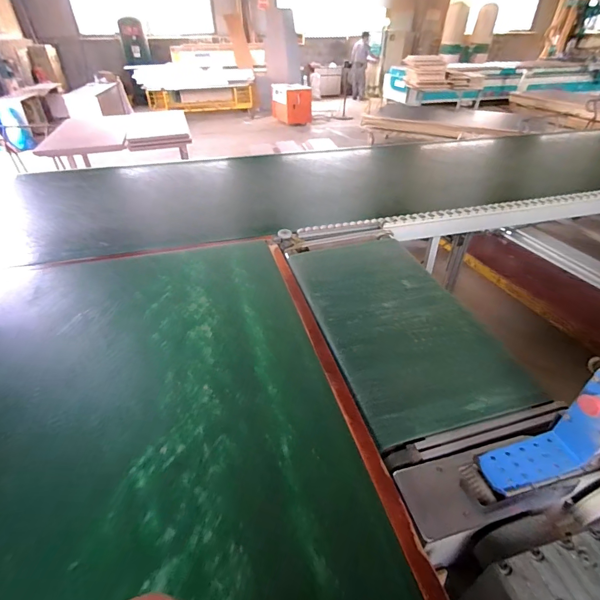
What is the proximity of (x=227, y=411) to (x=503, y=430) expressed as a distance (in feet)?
2.12

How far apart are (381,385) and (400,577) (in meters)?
0.41

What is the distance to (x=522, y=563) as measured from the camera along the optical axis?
2.104 feet

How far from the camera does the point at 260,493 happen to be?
72.1 centimetres

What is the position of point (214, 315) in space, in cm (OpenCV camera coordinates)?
(-27.8, 5.2, 115.0)

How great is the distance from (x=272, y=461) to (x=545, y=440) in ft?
1.93

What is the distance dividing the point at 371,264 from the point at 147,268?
86.7 cm

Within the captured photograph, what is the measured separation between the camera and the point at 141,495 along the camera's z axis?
71.8 cm

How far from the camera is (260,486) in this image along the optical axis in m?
0.73

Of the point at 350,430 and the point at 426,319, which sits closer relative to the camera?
the point at 350,430

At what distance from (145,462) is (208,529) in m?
0.21

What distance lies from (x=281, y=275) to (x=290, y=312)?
220mm

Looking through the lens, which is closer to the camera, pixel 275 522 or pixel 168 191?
pixel 275 522

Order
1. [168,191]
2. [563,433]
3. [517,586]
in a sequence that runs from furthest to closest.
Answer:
[168,191], [563,433], [517,586]

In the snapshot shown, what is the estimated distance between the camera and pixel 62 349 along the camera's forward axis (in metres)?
1.04

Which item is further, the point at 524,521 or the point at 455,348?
the point at 455,348

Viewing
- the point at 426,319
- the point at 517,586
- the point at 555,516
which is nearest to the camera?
the point at 517,586

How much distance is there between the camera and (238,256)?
142.7 cm

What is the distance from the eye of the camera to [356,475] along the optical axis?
738 mm

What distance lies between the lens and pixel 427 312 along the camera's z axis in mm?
1160

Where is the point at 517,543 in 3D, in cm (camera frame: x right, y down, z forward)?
(43.5, 48.6, 70.9)

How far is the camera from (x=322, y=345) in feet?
3.39

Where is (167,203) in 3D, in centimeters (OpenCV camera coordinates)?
(-78.4, -57.3, 210.3)
